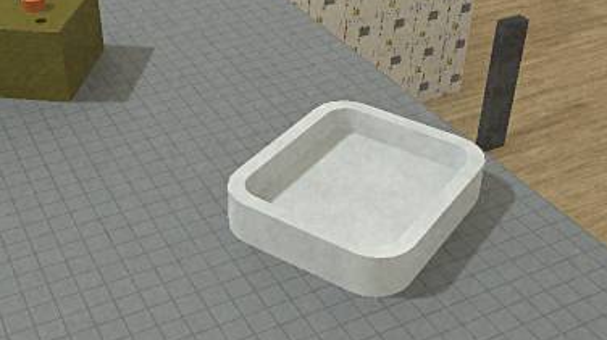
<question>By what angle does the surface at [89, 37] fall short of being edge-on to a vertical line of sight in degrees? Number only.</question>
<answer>0</answer>
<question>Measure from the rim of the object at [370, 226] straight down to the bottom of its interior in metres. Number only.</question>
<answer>0.013</answer>
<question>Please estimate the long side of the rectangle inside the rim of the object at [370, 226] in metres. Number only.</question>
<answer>0.084</answer>
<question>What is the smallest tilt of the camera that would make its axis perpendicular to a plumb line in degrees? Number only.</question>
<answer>35</answer>
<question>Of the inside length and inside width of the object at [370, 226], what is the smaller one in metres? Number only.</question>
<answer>0.072</answer>
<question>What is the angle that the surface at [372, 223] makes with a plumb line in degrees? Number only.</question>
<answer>90</answer>
